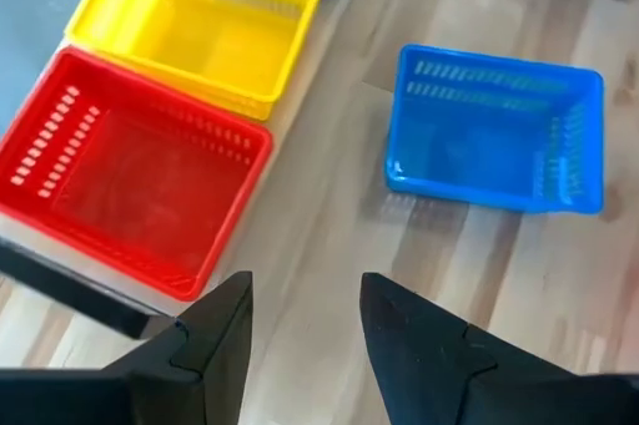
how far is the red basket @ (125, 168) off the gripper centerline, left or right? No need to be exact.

13 centimetres left

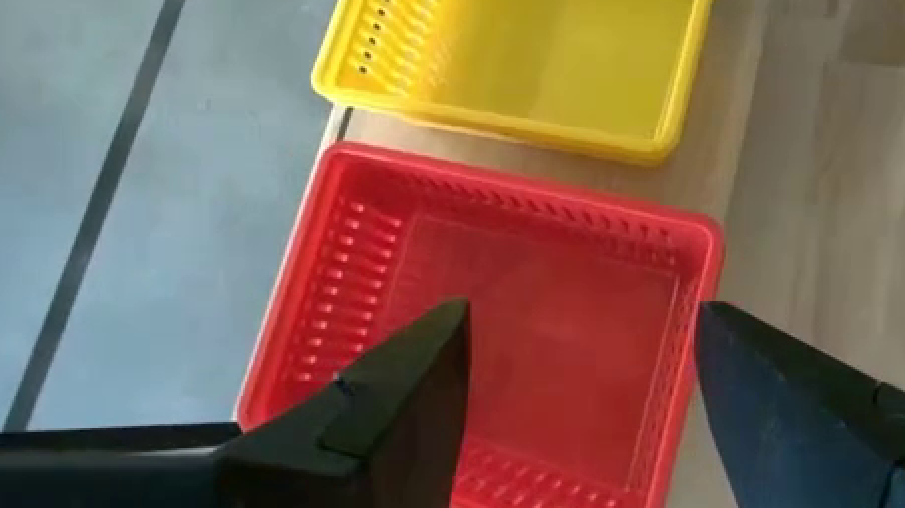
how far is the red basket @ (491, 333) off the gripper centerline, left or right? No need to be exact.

3 centimetres left

